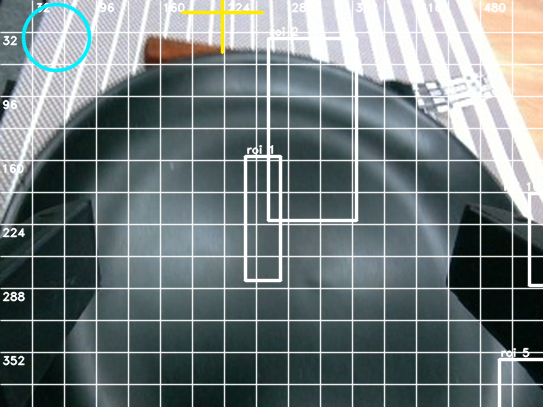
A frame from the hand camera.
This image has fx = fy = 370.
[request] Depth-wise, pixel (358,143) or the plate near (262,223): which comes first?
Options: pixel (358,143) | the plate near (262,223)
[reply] the plate near (262,223)
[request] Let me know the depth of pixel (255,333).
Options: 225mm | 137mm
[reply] 137mm
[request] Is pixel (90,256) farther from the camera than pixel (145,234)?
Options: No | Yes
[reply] No
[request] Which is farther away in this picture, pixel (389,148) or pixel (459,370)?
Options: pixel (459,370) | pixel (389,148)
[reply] pixel (389,148)
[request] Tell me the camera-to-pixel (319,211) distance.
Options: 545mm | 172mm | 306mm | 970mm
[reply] 172mm
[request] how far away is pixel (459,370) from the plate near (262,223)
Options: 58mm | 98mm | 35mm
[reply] 98mm
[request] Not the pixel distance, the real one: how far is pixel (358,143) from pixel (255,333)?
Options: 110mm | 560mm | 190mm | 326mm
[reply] 110mm
